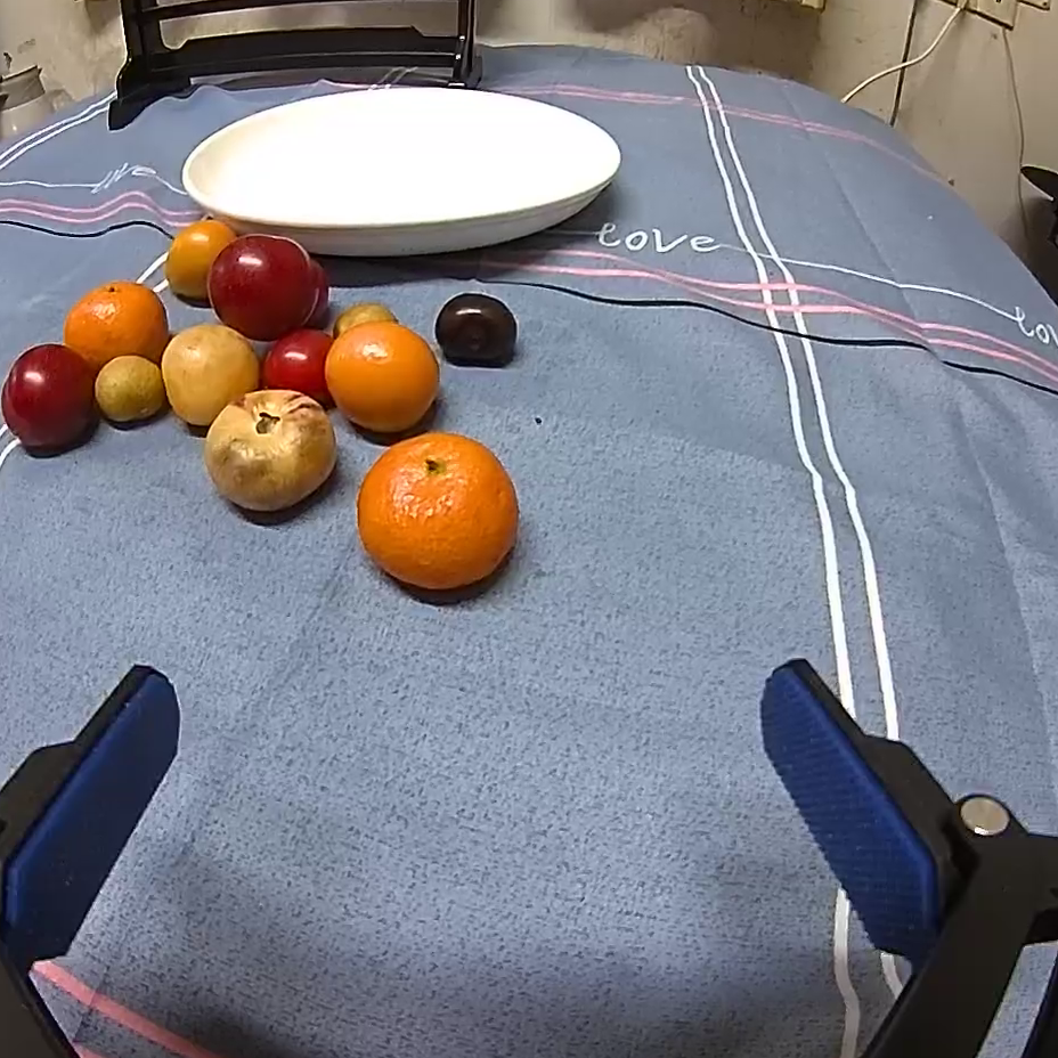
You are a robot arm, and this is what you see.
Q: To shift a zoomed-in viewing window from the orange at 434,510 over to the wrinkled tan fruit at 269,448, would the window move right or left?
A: Left.
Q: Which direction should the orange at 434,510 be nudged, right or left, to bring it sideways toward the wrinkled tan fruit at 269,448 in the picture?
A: Left.
